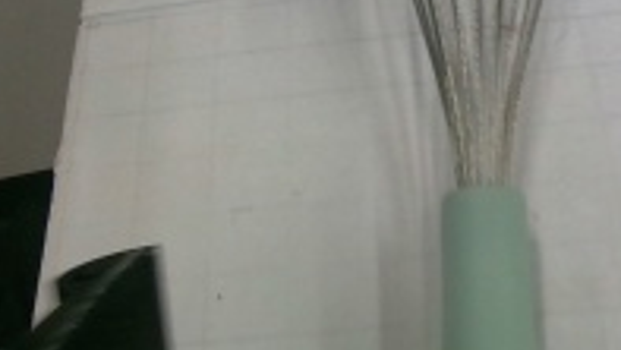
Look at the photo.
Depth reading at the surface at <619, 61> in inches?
8.1
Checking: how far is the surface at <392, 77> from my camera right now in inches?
8.6
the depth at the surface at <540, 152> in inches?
7.7
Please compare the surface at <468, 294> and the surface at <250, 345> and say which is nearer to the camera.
surface at <468, 294>
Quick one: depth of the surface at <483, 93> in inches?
8.3
